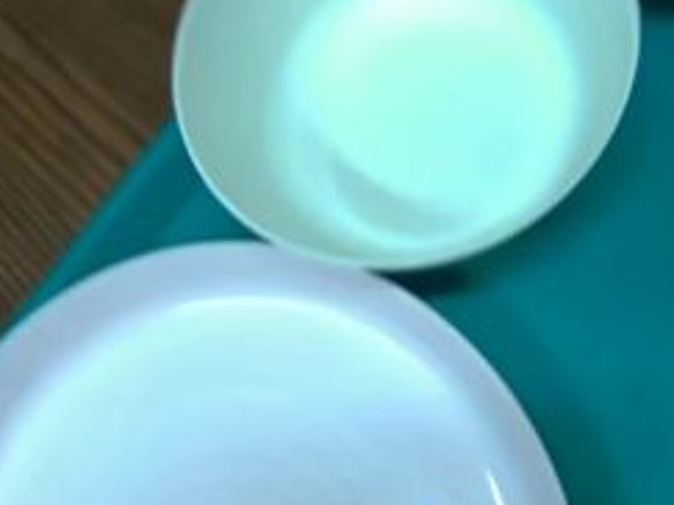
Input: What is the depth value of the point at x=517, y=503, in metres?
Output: Looks like 0.228 metres.
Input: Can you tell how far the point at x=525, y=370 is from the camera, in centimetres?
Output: Roughly 24.5 centimetres.
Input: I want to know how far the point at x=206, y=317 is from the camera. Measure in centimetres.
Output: I'd estimate 25.9 centimetres.
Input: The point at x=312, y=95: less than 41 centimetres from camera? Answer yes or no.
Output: yes
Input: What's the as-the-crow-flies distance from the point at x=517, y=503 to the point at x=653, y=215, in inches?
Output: Close to 3.4 inches.
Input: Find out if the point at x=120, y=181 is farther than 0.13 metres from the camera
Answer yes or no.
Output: yes
